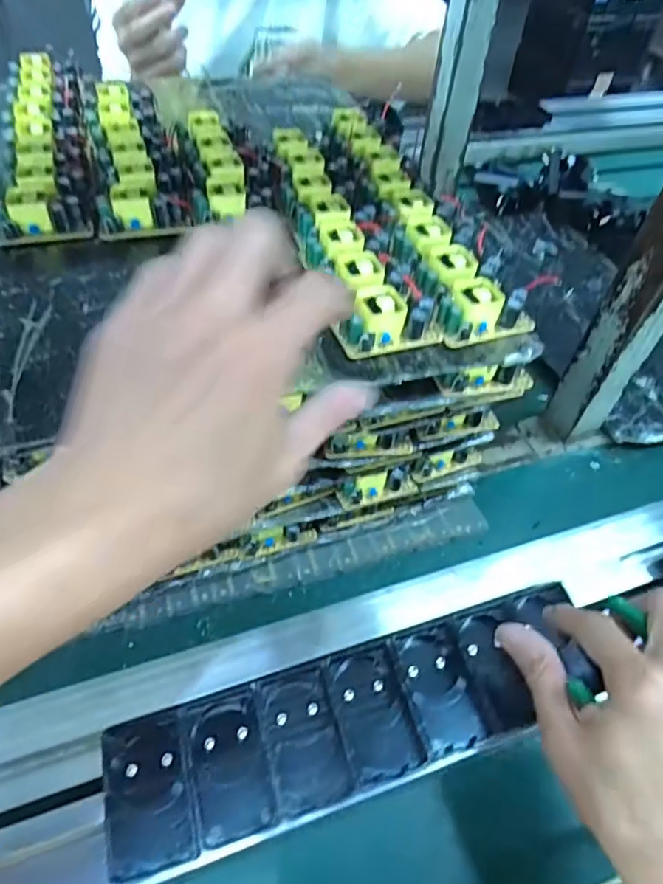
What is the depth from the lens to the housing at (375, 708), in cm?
33.8
